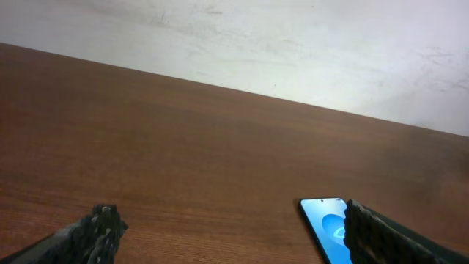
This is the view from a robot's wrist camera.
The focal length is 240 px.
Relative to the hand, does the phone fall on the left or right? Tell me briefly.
To bring the tool in line with the phone, nudge it right.
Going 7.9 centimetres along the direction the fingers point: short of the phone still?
yes
